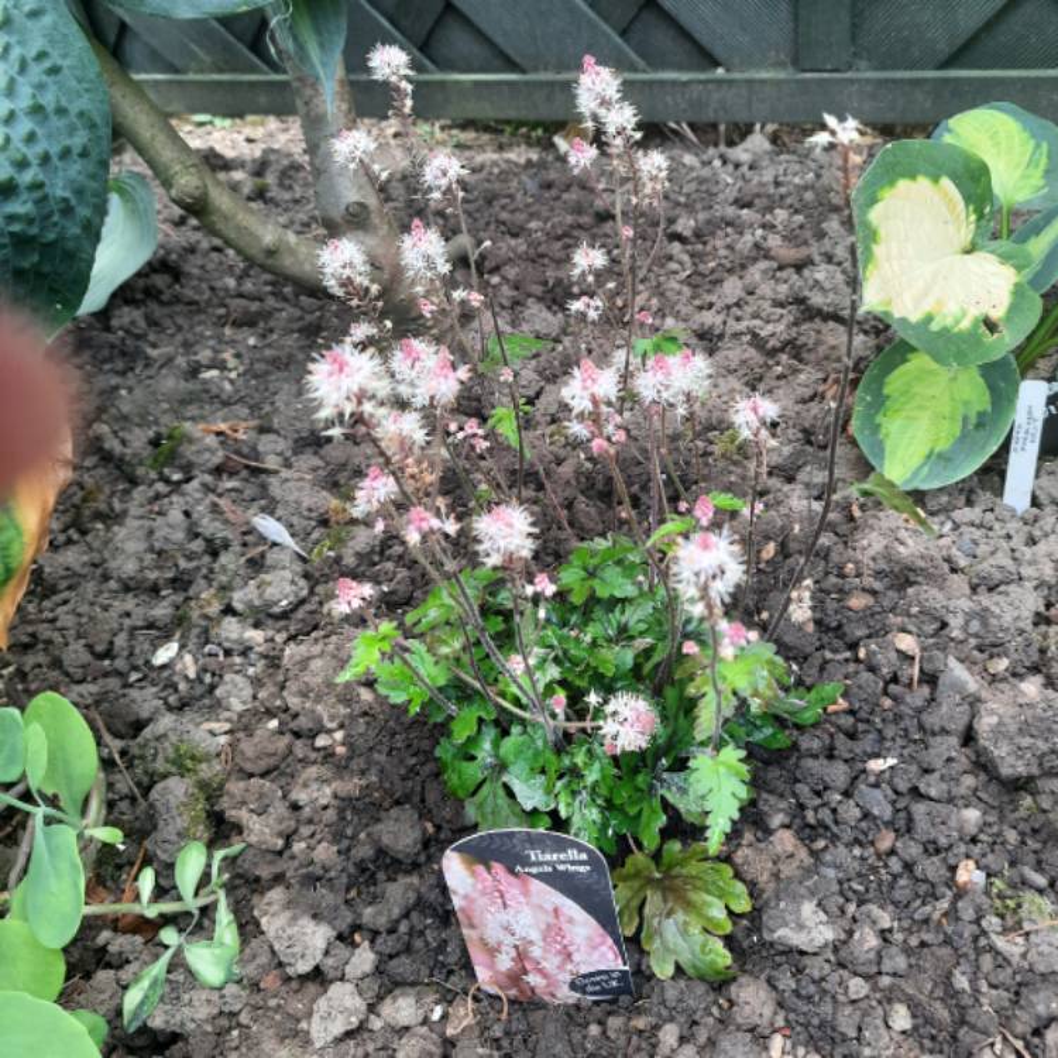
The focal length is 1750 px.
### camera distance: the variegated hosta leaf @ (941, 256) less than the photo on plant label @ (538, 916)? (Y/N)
N

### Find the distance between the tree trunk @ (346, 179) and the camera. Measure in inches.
43.9 in

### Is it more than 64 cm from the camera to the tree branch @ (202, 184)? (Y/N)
Y

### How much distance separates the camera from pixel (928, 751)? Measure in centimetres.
88.4 cm

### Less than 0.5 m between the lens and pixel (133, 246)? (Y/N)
N

